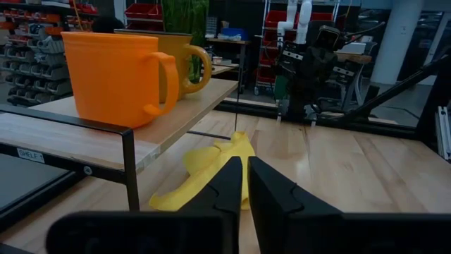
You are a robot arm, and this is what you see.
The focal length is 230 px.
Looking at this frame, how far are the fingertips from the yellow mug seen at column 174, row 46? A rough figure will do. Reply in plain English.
I'd put it at 25 centimeters.
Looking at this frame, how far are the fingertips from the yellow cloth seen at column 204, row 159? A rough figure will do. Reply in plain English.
I'd put it at 31 centimeters.
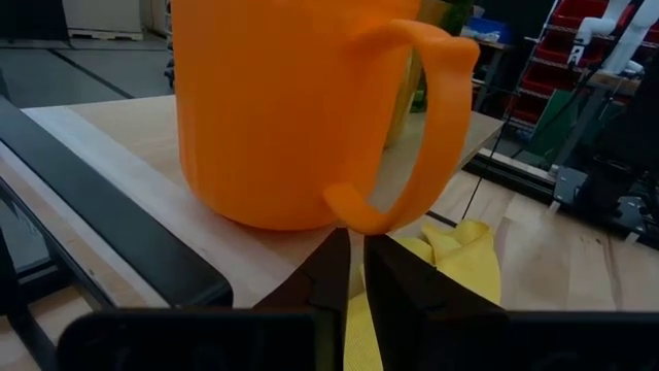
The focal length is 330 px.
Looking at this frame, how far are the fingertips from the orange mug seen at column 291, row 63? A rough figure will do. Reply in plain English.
I'd put it at 6 centimeters.
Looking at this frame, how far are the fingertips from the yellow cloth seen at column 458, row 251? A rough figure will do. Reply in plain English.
I'd put it at 25 centimeters.
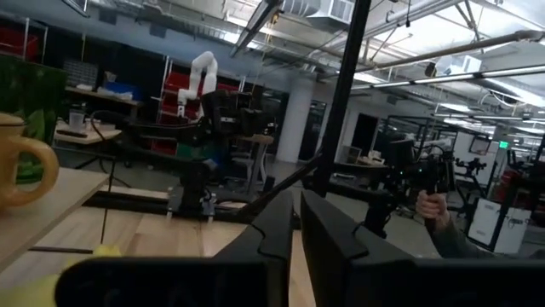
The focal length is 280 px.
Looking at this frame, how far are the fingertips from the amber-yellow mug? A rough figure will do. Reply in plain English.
I'd put it at 31 centimeters.
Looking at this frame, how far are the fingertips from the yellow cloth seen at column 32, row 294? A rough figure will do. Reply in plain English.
I'd put it at 40 centimeters.
